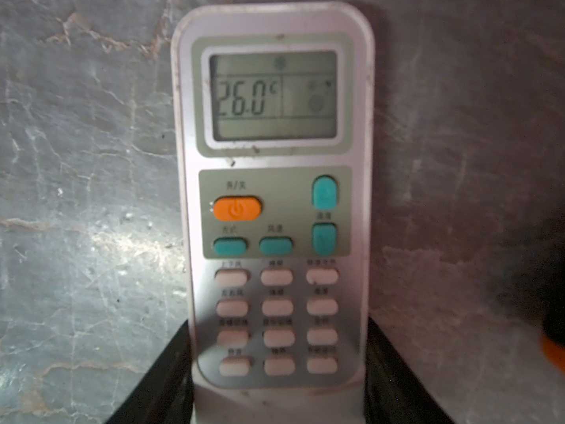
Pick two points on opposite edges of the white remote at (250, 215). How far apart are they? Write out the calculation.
Real span ≈ 5.4 cm
Edges: (182, 216), (369, 214)
Apparent span = sqrt((369 - 182)^2 + (216 - 214)^2) = 187 px
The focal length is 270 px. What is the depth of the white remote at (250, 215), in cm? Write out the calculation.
Distance from the camera = focal length * real span / apparent span = 270 * 5.4 / 187 = 7.8 cm
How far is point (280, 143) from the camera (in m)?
0.075
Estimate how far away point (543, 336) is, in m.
0.084
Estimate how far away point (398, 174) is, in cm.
8.9
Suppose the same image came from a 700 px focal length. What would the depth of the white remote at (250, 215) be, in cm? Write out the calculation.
Distance from the camera = focal length * real span / apparent span = 700 * 5.4 / 187 = 20.2 cm
